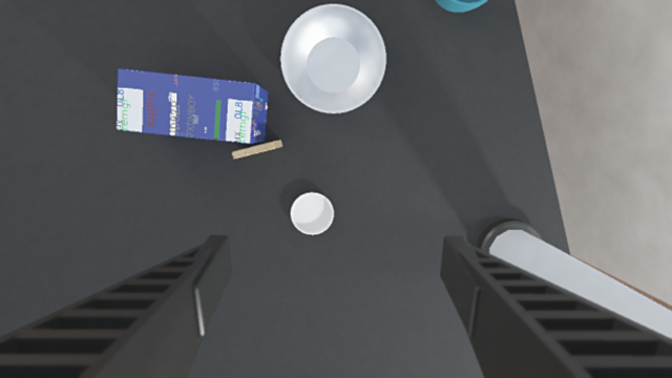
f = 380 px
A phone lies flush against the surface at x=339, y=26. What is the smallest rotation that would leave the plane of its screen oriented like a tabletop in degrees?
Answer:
about 43 degrees
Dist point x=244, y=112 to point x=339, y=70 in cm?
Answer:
about 15.3 centimeters
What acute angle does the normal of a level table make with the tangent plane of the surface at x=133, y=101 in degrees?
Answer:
about 90 degrees
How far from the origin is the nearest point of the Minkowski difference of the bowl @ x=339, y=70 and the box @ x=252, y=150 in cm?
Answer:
about 5.7 centimeters
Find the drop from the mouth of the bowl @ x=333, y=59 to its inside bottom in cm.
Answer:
about 3.7 centimeters
